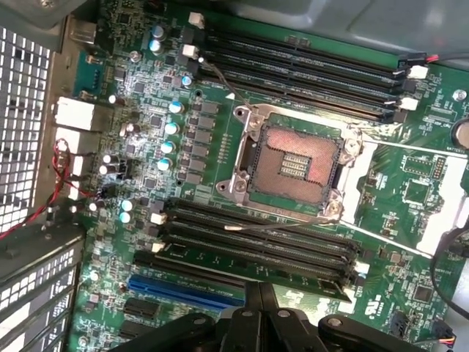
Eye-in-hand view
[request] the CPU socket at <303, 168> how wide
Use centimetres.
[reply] Close to 8.7 centimetres.
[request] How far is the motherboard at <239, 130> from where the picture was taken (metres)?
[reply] The depth is 0.211 metres.
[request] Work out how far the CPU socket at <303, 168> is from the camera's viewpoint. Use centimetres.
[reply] Estimated at 21.2 centimetres.
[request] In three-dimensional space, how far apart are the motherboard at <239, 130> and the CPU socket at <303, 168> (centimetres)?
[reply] approx 5.4 centimetres
